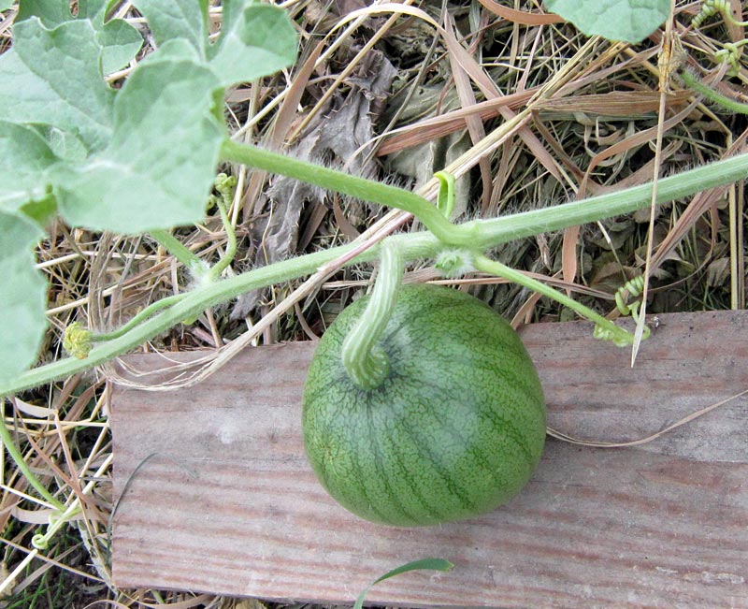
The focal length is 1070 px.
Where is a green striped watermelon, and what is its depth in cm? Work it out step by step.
Pixel: (426, 413)
Endpoints: (320, 480), (525, 351)
Apparent size = sqrt((525 - 320)^2 + (480 - 351)^2) = 242 px
Physical size ≈ 10.4 cm
Depth = focal length * physical size / apparent size = 1070 * 10.4 / 242 = 46.0 cm
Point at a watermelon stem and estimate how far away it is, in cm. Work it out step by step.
Pixel: (373, 325)
Endpoints: (358, 386), (394, 240)
Apparent size = sqrt((394 - 358)^2 + (386 - 240)^2) = 150 px
Physical size ≈ 6.0 cm
Depth = focal length * physical size / apparent size = 1070 * 6.0 / 150 = 42.8 cm
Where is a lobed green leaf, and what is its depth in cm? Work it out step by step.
Pixel: (151, 153)
Endpoints: (102, 228), (207, 69)
Apparent size = sqrt((207 - 102)^2 + (228 - 69)^2) = 191 px
Physical size ≈ 6.1 cm
Depth = focal length * physical size / apparent size = 1070 * 6.1 / 191 = 34.2 cm
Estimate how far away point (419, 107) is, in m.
0.598
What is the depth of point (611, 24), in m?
0.433
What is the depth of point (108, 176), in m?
0.343
